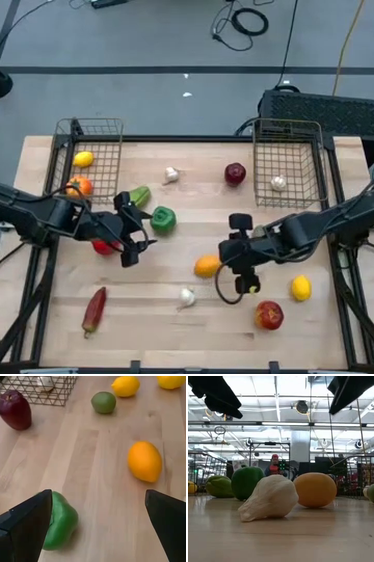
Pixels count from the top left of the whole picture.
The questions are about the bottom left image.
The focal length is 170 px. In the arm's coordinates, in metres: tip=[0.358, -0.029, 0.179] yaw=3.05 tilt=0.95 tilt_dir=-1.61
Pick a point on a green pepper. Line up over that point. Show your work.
Green pepper: pixel (59, 523)
Where the gripper would land: (99, 548)
Offset right in the picture ≈ -0.050 m
Offset up in the picture ≈ 0.019 m
Picture right, in the arm's axes = (cos(yaw), sin(yaw)) = (cos(3.05), sin(3.05)) = (-0.996, 0.091)
Picture up, in the arm's axes = (-sin(yaw), cos(yaw)) = (-0.091, -0.996)
Move = offset right × picture right + offset up × picture up = -0.050 × (-0.996, 0.091) + 0.019 × (-0.091, -0.996) = (0.048, -0.023) m
Target = tip + move = (0.358, -0.029) + (0.048, -0.023) = (0.406, -0.052) m
Distance to move = √(0.048² + (-0.023)²) = 0.053 m
Lined up before moving (within 0.02 m)? 0.053 ≥ 0.02, so no
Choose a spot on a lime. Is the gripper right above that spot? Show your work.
Lime: pixel (103, 402)
Where the gripper would land: (99, 548)
Offset right in the picture ≈ 0.026 m
Offset up in the picture ≈ 0.305 m
Picture right, in the arm's axes = (cos(yaw), sin(yaw)) = (cos(3.05), sin(3.05)) = (-0.996, 0.091)
Picture up, in the arm's axes = (-sin(yaw), cos(yaw)) = (-0.091, -0.996)
Move = offset right × picture right + offset up × picture up = 0.026 × (-0.996, 0.091) + 0.305 × (-0.091, -0.996) = (-0.054, -0.301) m
Target = tip + move = (0.358, -0.029) + (-0.054, -0.301) = (0.304, -0.330) m
Distance to move = √((-0.054)² + (-0.301)²) = 0.306 m
Lined up (within 0.02 m)? 0.306 ≥ 0.02, so no
